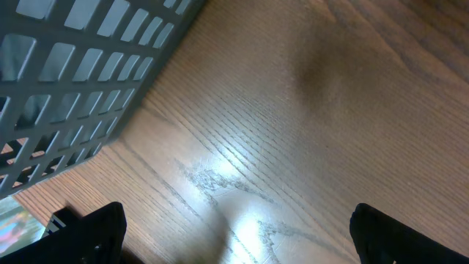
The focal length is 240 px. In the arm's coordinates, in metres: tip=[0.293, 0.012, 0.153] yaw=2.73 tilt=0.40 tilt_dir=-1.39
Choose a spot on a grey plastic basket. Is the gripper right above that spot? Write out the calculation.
Grey plastic basket: pixel (86, 50)
Going straight down, the gripper lands at: (270, 145)
Offset right in the picture: about -0.104 m
Offset up in the picture: about 0.076 m
Picture right, in the arm's axes = (cos(yaw), sin(yaw)) = (cos(2.73), sin(2.73)) = (-0.916, 0.400)
Picture up, in the arm's axes = (-sin(yaw), cos(yaw)) = (-0.400, -0.916)
Move = offset right * picture right + offset up * picture up = -0.104 * (-0.916, 0.400) + 0.076 * (-0.400, -0.916) = (0.065, -0.111) m
Goal = tip + move = (0.293, 0.012) + (0.065, -0.111) = (0.358, -0.099) m
Distance to move = sqrt(0.065^2 + (-0.111)^2) = 0.129 m
Lined up (within 0.02 m)? 0.129 >= 0.02, so no
